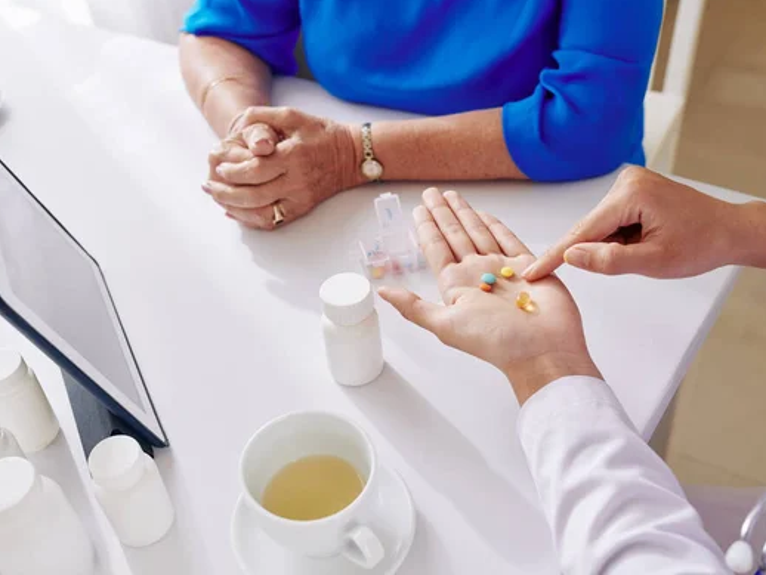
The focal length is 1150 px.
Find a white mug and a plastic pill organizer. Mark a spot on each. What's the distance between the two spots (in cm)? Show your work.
White mug: at (302, 445), depth ≈ 71.9 cm
Plastic pill organizer: at (391, 243), depth ≈ 89.5 cm
Difference in the image plane ≈ 14.5 cm
Depth difference = 89.5 - 71.9 = 17.6 cm
Straight-line distance = sqrt(difference in the image plane^2 + depth difference^2) = sqrt(14.5^2 + 17.6^2) = 22.8 cm
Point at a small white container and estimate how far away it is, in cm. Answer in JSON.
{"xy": [351, 330], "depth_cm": 77.3}
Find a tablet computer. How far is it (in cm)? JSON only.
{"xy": [49, 287], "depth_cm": 72.1}
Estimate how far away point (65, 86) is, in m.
1.177
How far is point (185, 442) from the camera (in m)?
0.775
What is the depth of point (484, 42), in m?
1.007
